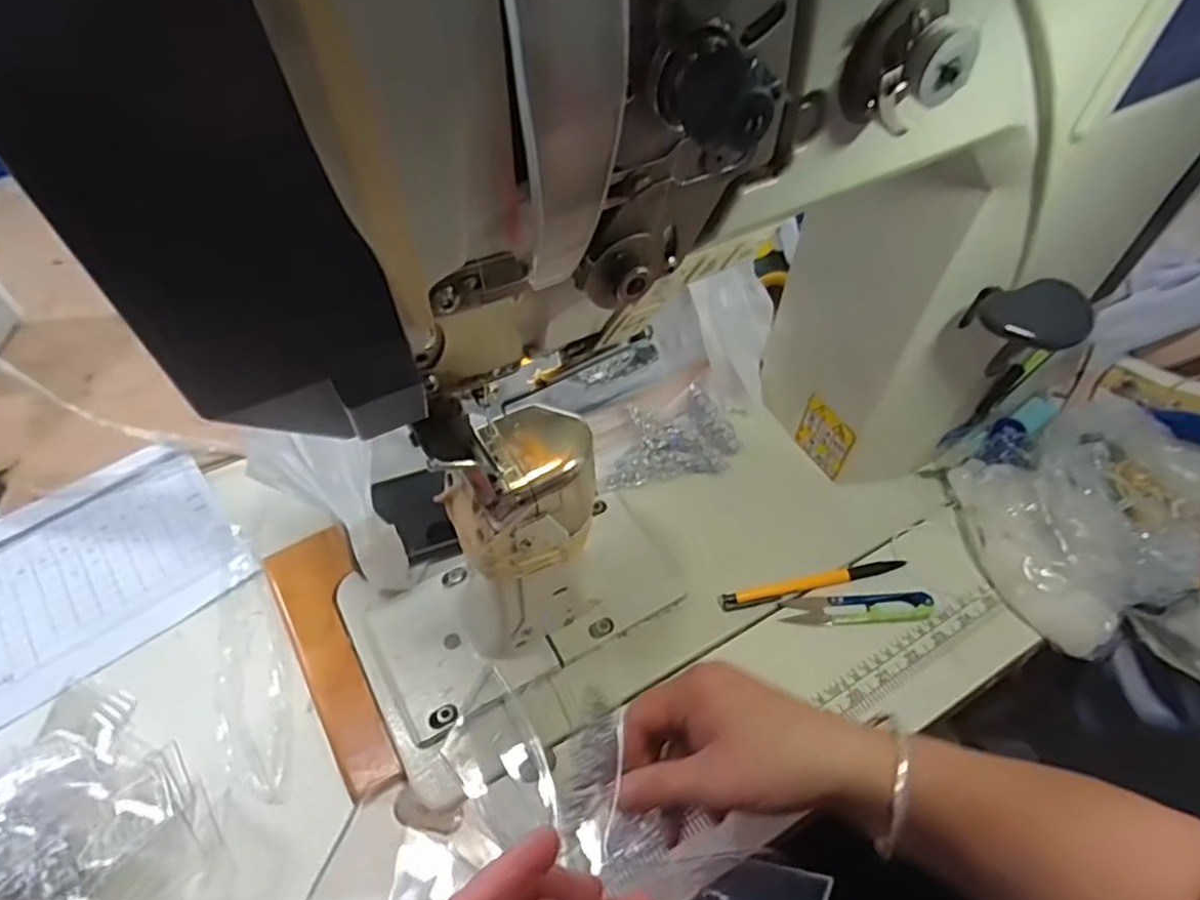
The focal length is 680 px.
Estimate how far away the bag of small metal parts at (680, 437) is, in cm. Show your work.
Edge pixels: (606, 474), (737, 453)
Actual size across the view ≈ 10.8 cm
Size in the image = √((737 − 606)² + (474 − 453)²) = 133 px
Depth = focal length × actual size / size in the image = 680 × 10.8 / 133 = 55.2 cm
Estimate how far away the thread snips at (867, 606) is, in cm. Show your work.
Edge pixels: (783, 608), (935, 603)
Actual size across the view ≈ 10.7 cm
Size in the image = √((935 − 783)² + (608 − 603)²) = 152 px
Depth = focal length × actual size / size in the image = 680 × 10.7 / 152 = 47.9 cm
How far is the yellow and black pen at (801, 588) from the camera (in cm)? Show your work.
Edge pixels: (720, 605), (905, 562)
Actual size across the view ≈ 13.7 cm
Size in the image = √((905 − 720)² + (605 − 562)²) = 190 px
Depth = focal length × actual size / size in the image = 680 × 13.7 / 190 = 49.0 cm
